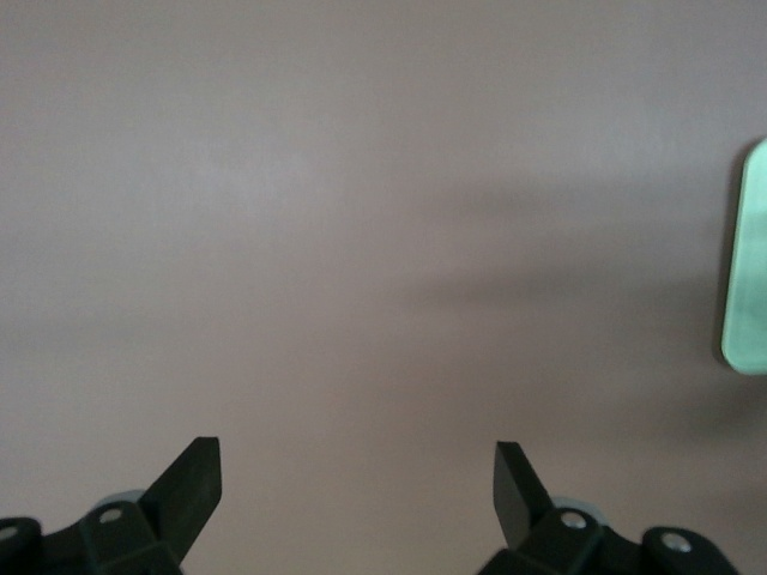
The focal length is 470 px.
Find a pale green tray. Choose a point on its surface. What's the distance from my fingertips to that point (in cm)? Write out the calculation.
Where the fingertips would meet: at (358, 468), depth ≈ 16.4 cm
Pale green tray: at (744, 336), depth ≈ 54.0 cm
Forward = object depth − fingertip depth = 54.0 − 16.4 = 37.6 cm
Right of the fingertips ≈ 43.0 cm
Down from the fingertips ≈ -1.1 cm
Total distance = √(forward² + right² + down²) = √(37.6² + 43.0² + (-1.1)²) = 57.1 cm
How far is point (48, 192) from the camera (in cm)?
49.2
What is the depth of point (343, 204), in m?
0.50
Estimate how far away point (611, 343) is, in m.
0.54
